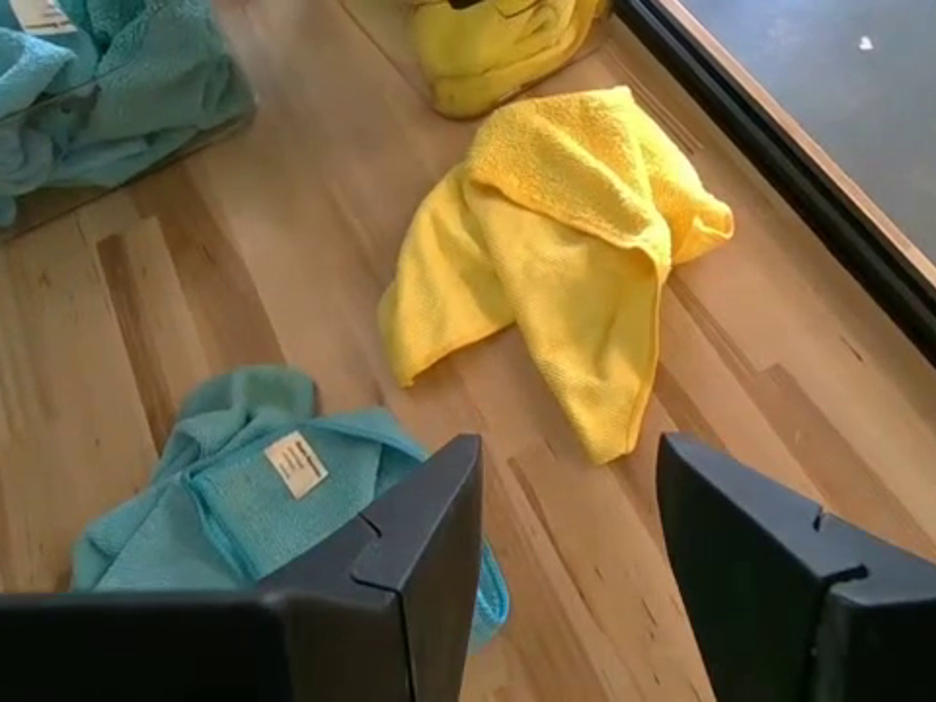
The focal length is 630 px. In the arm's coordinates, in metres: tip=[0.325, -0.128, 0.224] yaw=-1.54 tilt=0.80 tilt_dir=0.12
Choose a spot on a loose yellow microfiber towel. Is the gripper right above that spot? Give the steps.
Loose yellow microfiber towel: pixel (554, 264)
Spot straight below the gripper: (584, 580)
Offset right in the image ≈ -0.010 m
Offset up in the image ≈ 0.172 m
Image right, in the arm's axes = (cos(yaw), sin(yaw)) = (cos(-1.54), sin(-1.54)) = (0.031, -1.000)
Image up, in the arm's axes = (-sin(yaw), cos(yaw)) = (1.000, 0.031)
Move = offset right * image right + offset up * image up = -0.010 * (0.031, -1.000) + 0.172 * (1.000, 0.031) = (0.172, 0.015) m
Goal = tip + move = (0.325, -0.128) + (0.172, 0.015) = (0.497, -0.113) m
Length of the move = sqrt(0.172^2 + 0.015^2) = 0.173 m
Lined up (within 0.02 m)? 0.173 >= 0.02, so no
